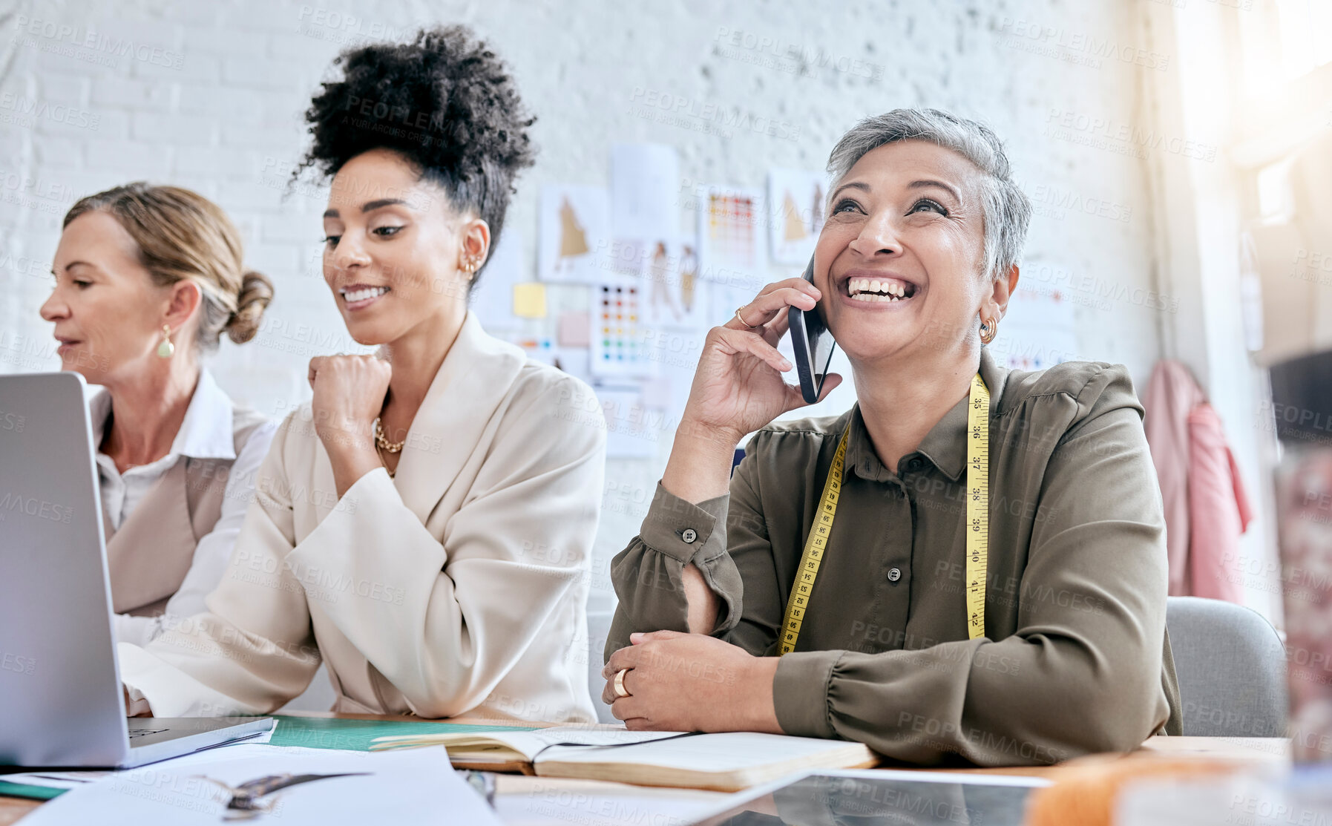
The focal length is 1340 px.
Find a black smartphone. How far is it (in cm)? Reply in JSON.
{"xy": [810, 345], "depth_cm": 130.2}
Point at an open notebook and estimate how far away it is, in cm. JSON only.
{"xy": [642, 754], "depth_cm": 86.0}
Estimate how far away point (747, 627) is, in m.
1.264
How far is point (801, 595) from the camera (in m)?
1.251
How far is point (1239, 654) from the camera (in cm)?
133.1
